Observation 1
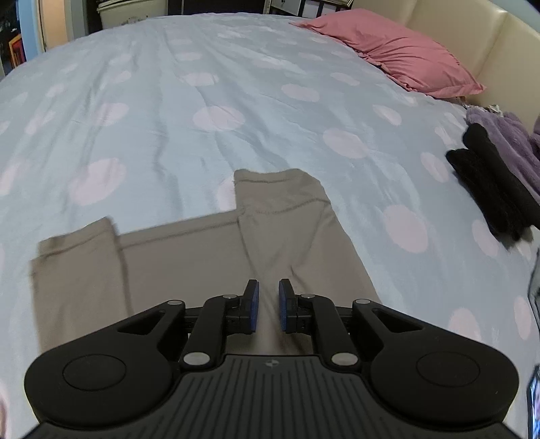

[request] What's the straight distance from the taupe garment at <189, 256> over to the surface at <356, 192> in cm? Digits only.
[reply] 19.4
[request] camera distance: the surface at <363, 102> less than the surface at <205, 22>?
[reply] yes
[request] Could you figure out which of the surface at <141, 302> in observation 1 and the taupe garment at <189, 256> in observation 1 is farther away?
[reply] taupe garment at <189, 256> in observation 1
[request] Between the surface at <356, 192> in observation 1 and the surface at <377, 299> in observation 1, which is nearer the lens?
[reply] surface at <377, 299> in observation 1
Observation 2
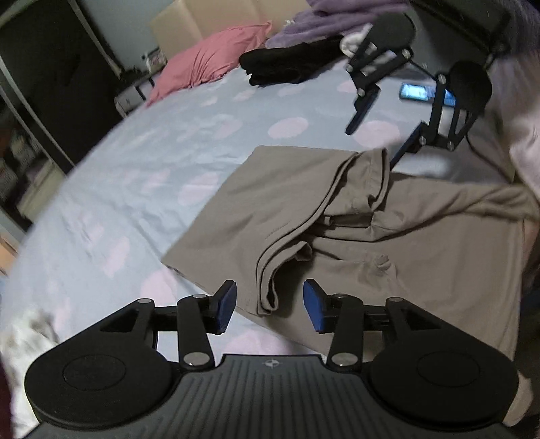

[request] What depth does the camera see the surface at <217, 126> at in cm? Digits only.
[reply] 51.7
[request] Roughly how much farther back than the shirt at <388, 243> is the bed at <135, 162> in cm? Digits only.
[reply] 39.6
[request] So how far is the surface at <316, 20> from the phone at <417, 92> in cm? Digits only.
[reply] 64.6
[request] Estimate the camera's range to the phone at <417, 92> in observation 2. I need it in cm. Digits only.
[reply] 33.4
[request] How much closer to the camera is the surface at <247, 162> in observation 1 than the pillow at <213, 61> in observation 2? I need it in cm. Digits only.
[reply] 60.1
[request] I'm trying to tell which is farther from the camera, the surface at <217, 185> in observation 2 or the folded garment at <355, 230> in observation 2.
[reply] surface at <217, 185> in observation 2
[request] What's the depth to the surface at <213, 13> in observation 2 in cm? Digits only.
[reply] 101.7
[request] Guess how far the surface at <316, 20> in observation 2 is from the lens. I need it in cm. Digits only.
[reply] 69.2
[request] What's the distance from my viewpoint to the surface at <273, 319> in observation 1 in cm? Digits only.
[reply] 17.4
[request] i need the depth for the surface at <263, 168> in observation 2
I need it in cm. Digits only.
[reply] 29.9
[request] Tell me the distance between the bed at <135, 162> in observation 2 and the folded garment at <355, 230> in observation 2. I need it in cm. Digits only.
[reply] 61.5
